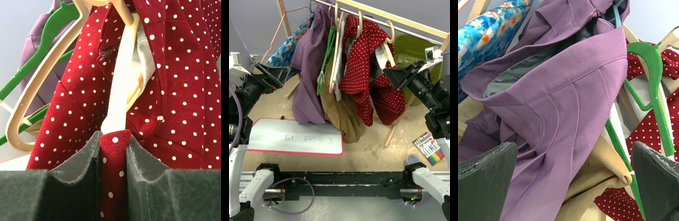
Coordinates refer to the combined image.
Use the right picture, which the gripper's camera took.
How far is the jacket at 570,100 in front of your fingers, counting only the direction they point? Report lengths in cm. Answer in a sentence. Looking down the gripper's axis, the fingertips are behind the jacket at 570,100 by 9.6 centimeters.
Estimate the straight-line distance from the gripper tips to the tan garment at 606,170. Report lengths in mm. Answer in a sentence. From the end effector fingertips to the tan garment at 606,170 it is 137 millimeters.
